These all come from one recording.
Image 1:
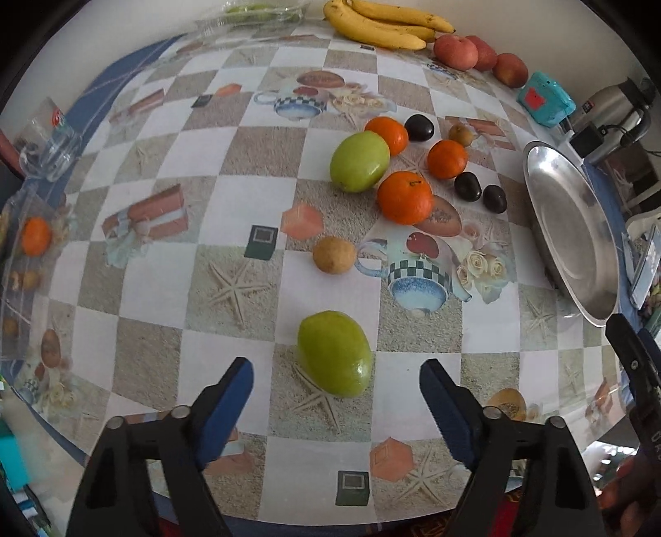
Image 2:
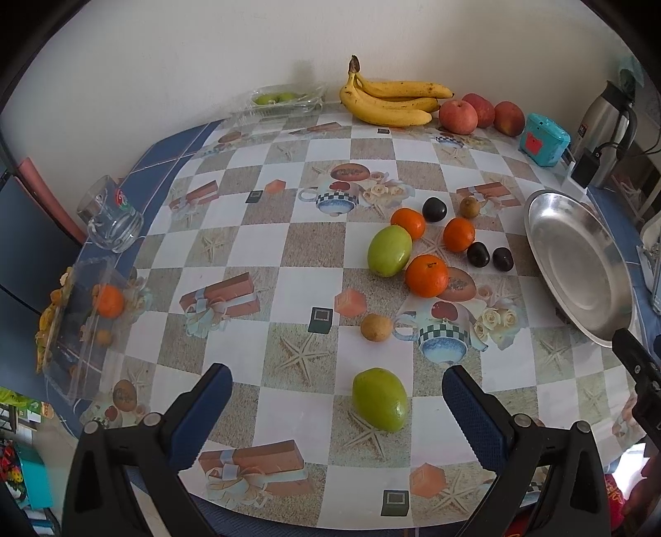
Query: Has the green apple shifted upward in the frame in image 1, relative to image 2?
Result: no
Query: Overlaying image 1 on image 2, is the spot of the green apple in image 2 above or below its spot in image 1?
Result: above
